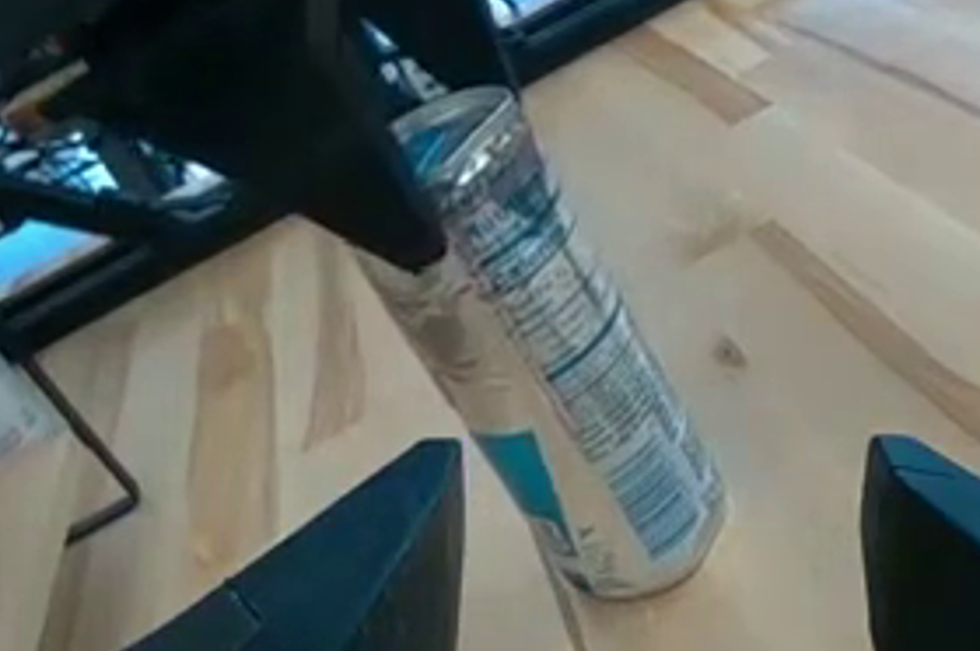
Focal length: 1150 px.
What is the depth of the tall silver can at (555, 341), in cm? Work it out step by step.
Real size: about 4.6 cm
Edges: (449, 400), (620, 305)
Size in pixels = sqrt((620 - 449)^2 + (400 - 305)^2) = 196 px
Depth = focal length * real size / size in pixels = 1150 * 4.6 / 196 = 27.0 cm
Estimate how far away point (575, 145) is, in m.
0.601
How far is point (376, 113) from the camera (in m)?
0.215
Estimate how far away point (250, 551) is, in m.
0.419
